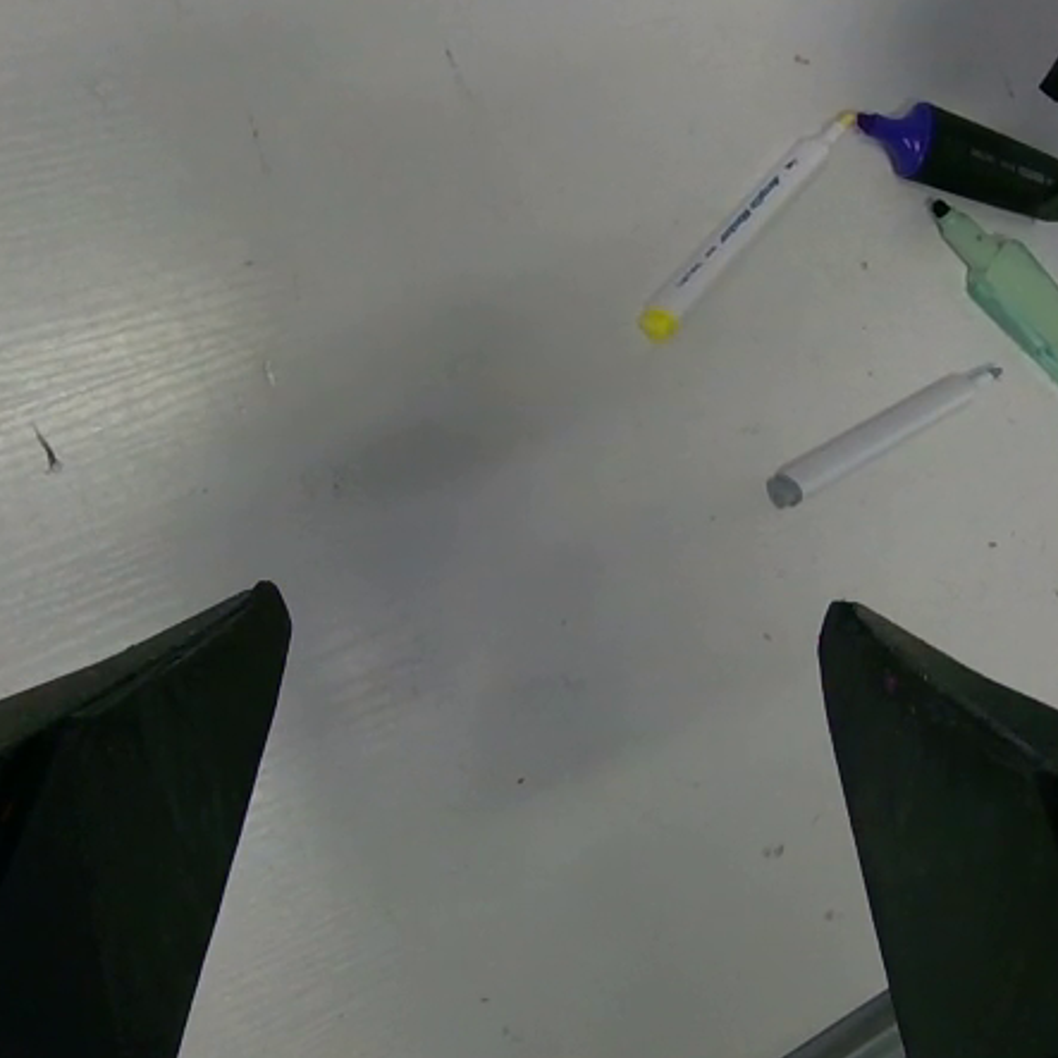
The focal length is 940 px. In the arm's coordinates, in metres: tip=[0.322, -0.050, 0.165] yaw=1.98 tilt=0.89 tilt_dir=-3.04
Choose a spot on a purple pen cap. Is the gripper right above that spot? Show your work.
Purple pen cap: at (903, 137)
Spot straight below the gripper: (402, 540)
Offset right in the image ≈ 0.176 m
Offset up in the image ≈ 0.144 m
Image right, in the arm's axes = (cos(yaw), sin(yaw)) = (cos(1.98), sin(1.98)) = (-0.398, 0.917)
Image up, in the arm's axes = (-sin(yaw), cos(yaw)) = (-0.917, -0.398)
Move = offset right × image right + offset up × image up = 0.176 × (-0.398, 0.917) + 0.144 × (-0.917, -0.398) = (-0.202, 0.104) m
Target = tip + move = (0.322, -0.050) + (-0.202, 0.104) = (0.120, 0.054) m
Distance to move = √((-0.202)² + 0.104²) = 0.227 m
Lined up (within 0.02 m)? 0.227 ≥ 0.02, so no
